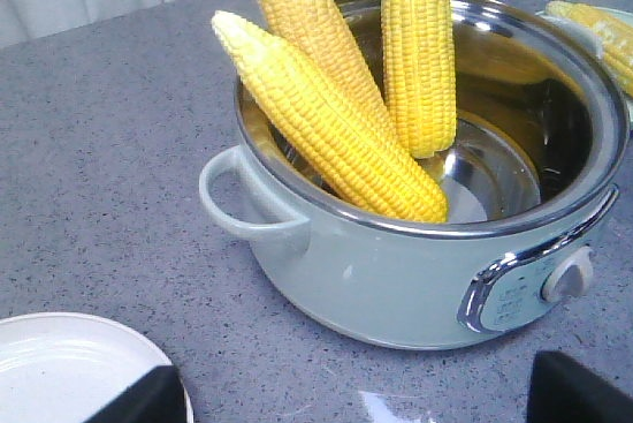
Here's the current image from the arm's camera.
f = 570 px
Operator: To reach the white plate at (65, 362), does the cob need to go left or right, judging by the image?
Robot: left
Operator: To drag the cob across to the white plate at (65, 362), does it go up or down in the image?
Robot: down
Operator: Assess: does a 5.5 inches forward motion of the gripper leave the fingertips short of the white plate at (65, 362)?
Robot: Yep.
